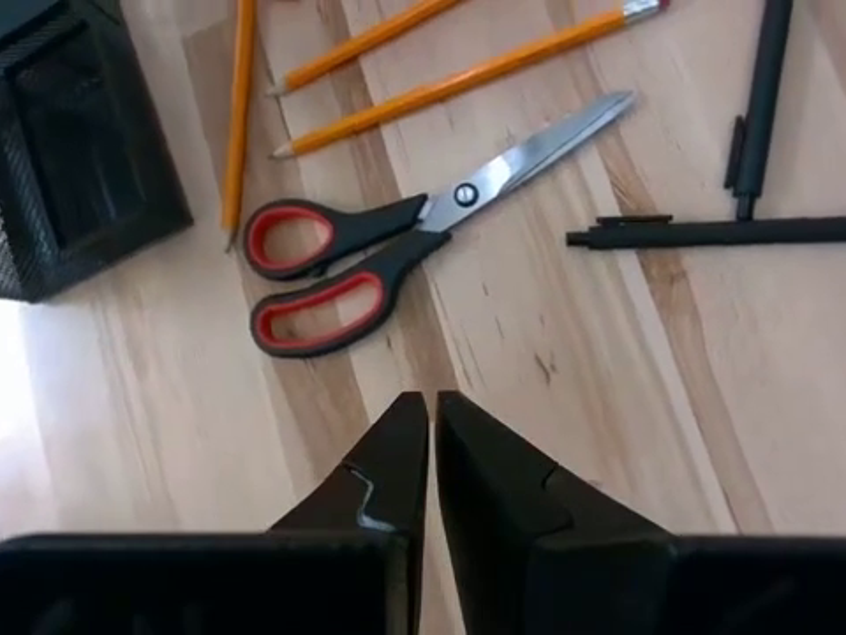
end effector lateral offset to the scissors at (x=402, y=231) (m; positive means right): -0.004
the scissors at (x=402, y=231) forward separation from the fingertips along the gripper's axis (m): 0.159
